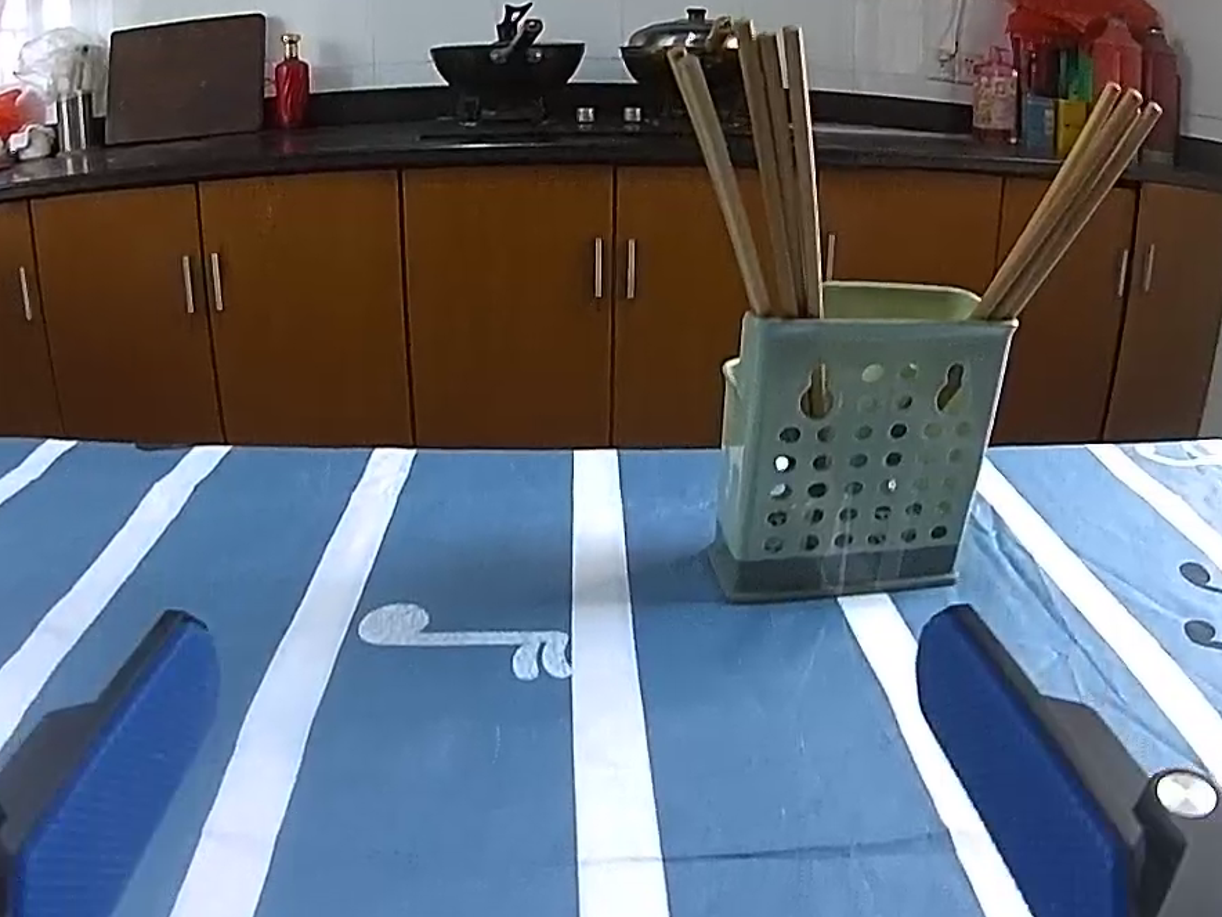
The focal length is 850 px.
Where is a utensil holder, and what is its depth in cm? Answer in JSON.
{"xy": [861, 415], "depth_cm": 37.1}
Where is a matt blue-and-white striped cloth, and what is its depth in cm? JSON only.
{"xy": [561, 902], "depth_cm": 23.7}
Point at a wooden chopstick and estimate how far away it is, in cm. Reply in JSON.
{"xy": [807, 166], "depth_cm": 30.9}
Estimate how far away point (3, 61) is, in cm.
181.2
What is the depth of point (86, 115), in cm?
181.5
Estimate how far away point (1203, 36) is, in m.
1.612
